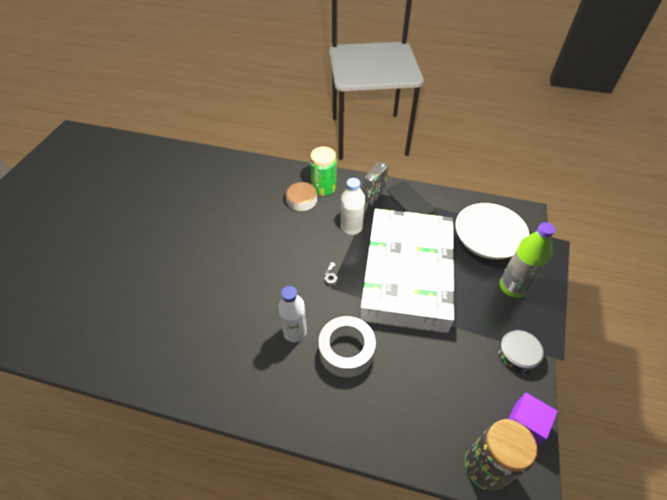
Input: How far does the camera sit from the block at (534, 417)?
A: 395 mm B: 799 mm
Output: B
Input: So how far away from us is the bowl at (490, 230) in this picture?
A: 594 mm B: 1154 mm C: 306 mm
Output: B
Input: Which sits in front relative to the camera, the box at (410, 272) or pixel (296, 156)?
A: the box at (410, 272) B: pixel (296, 156)
Output: A
